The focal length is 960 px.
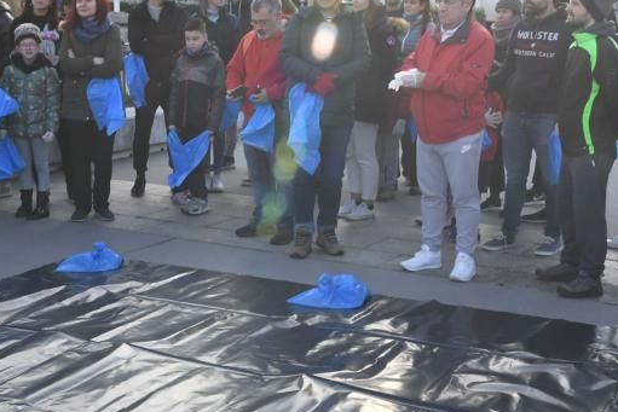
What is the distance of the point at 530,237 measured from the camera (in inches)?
302

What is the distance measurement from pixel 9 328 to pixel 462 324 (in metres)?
2.48

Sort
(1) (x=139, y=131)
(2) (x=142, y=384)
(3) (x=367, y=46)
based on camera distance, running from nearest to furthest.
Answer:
(2) (x=142, y=384) → (3) (x=367, y=46) → (1) (x=139, y=131)

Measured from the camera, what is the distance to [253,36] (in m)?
7.34

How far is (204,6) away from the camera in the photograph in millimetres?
9248

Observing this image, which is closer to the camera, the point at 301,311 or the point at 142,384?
the point at 142,384

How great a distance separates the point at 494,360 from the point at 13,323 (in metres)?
2.53

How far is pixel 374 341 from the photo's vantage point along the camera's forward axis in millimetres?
5041

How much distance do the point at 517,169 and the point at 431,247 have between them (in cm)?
96

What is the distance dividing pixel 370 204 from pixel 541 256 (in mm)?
1752

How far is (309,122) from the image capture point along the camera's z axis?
675 centimetres

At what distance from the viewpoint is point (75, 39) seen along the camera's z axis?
7741 mm

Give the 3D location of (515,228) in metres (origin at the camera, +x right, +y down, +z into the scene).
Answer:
(1.53, 0.17, 7.24)

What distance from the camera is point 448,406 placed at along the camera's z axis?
4177 mm

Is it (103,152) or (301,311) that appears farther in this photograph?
(103,152)

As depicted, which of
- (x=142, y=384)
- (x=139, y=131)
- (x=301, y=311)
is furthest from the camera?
(x=139, y=131)

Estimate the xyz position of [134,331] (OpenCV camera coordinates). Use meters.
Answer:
(-0.93, 0.67, 5.04)

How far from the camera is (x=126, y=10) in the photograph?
40.0 meters

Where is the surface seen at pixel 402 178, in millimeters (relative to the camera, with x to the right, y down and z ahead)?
(1008, -298, 10581)

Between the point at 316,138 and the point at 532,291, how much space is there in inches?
71.0

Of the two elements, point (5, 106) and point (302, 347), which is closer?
point (302, 347)

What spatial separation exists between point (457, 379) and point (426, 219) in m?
2.24

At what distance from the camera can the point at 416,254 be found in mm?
6716
